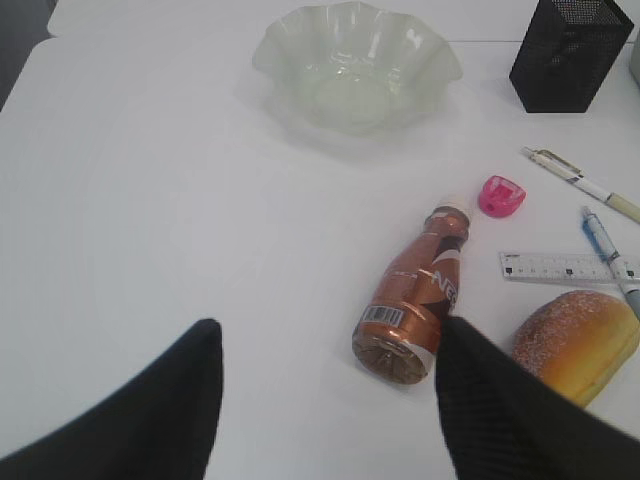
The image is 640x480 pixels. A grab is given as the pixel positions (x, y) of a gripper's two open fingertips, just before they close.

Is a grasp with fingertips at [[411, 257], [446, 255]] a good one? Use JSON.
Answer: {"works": false, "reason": "too_narrow"}

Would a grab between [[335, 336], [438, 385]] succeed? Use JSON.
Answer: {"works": false, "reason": "off_balance"}

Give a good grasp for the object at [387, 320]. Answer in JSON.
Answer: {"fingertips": [[379, 257], [470, 298]]}

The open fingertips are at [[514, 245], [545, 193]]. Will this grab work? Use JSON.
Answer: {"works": false, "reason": "misses"}

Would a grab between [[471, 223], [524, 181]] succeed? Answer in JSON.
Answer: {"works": true}

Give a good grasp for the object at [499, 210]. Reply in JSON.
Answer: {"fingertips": [[469, 189], [529, 215]]}

